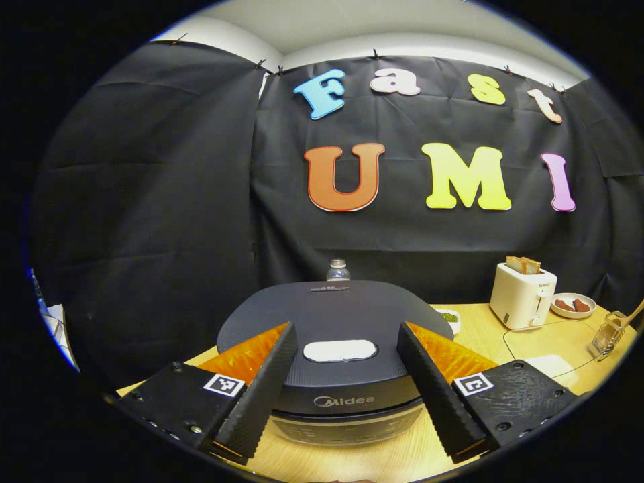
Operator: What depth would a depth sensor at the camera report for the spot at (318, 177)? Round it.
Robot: 80 cm.
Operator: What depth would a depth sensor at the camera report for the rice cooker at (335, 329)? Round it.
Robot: 18 cm.
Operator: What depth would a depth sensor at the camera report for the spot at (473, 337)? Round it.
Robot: 36 cm.
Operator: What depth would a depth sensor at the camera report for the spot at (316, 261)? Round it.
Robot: 81 cm.
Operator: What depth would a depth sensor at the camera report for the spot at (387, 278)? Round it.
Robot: 73 cm.
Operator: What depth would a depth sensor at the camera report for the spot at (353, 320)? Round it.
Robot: 19 cm.
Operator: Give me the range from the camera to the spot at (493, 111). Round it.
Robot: 51 cm.
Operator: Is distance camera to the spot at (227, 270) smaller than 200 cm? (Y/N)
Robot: Y.
